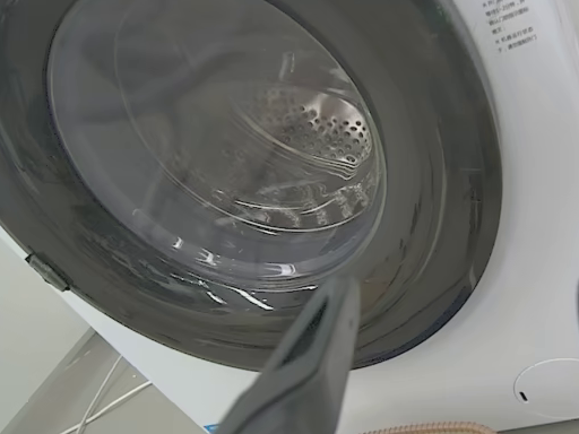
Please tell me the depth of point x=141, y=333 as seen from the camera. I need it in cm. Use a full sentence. Point x=141, y=333 has a depth from the camera of 67.0 cm.
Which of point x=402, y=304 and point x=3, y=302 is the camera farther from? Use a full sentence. Of the pair point x=402, y=304 and point x=3, y=302, the one farther out is point x=3, y=302.
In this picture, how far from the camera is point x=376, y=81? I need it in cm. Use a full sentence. Point x=376, y=81 has a depth from the camera of 41.6 cm.
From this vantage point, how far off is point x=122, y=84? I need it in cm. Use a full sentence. The depth of point x=122, y=84 is 56.8 cm.
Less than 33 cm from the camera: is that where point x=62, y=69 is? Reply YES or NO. NO
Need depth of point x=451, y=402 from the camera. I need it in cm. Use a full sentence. In camera coordinates, point x=451, y=402 has a depth of 63.4 cm.
